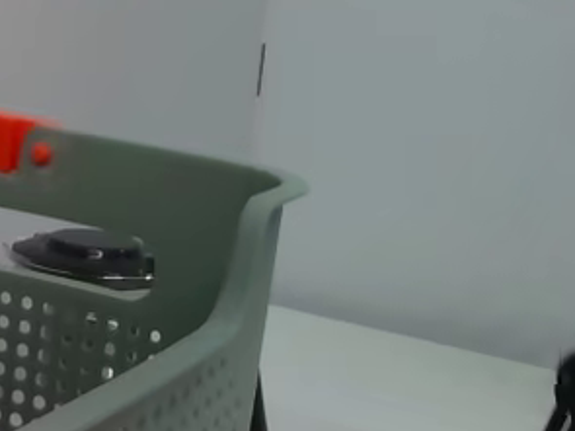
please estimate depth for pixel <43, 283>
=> about 48.6 cm
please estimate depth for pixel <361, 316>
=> about 98.6 cm
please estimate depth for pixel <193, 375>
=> about 34.9 cm
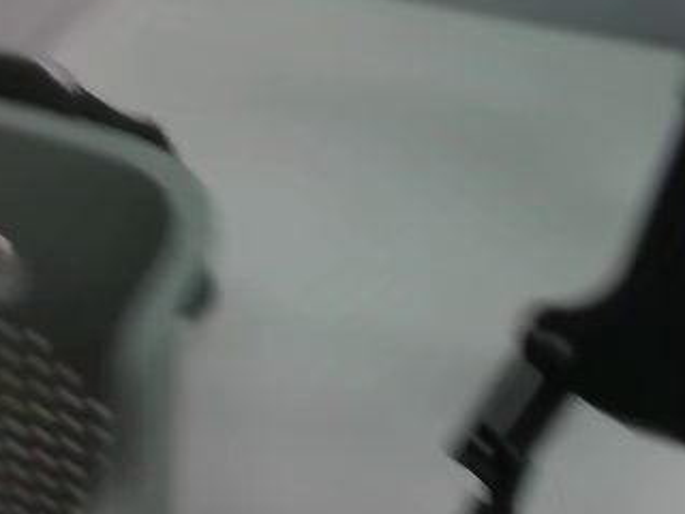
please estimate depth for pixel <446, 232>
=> about 63.5 cm
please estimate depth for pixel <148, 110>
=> about 71.0 cm
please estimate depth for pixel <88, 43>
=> about 76.1 cm
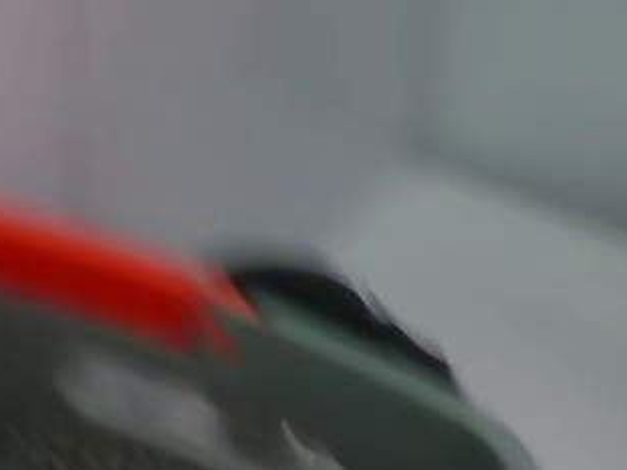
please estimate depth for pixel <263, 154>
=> about 69.0 cm
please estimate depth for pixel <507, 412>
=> about 67.8 cm
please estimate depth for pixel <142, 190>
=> about 59.4 cm
